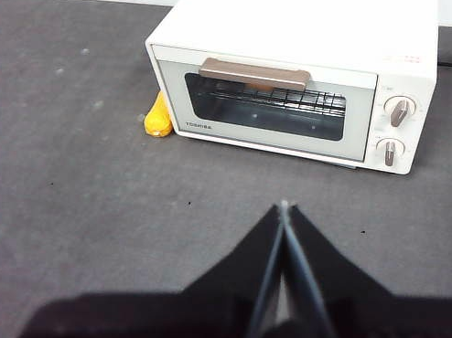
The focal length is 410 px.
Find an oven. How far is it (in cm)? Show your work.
Location: (307, 17)
Edges: (146, 49), (434, 84)
Apparent size = sqrt((434 - 146)^2 + (84 - 49)^2) = 290 px
Actual size: about 35.5 cm
Distance from the camera = focal length * actual size / apparent size = 410 * 35.5 / 290 = 50.2 cm
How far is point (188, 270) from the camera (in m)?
0.521
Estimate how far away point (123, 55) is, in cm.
83.4
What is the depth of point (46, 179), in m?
0.623
